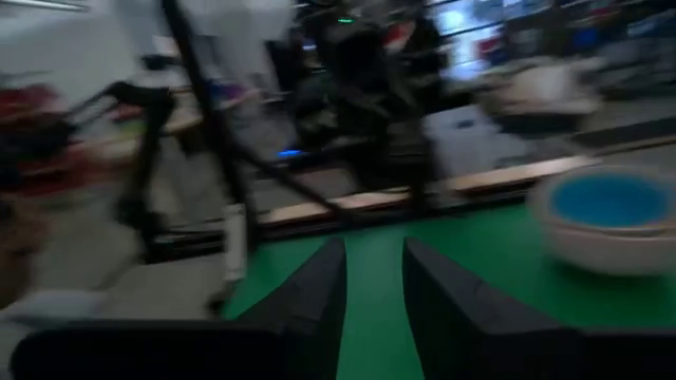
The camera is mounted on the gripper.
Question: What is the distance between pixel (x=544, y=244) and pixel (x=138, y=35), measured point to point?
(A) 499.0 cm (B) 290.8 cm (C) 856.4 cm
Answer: A

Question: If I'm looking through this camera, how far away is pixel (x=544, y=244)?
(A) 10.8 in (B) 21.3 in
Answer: B

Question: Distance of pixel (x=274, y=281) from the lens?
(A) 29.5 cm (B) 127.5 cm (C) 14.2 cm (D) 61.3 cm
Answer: D

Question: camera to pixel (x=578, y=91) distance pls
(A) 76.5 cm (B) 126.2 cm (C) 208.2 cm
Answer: C

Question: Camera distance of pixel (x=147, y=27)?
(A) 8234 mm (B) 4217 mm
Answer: B

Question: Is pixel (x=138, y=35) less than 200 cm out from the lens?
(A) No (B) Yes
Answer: A

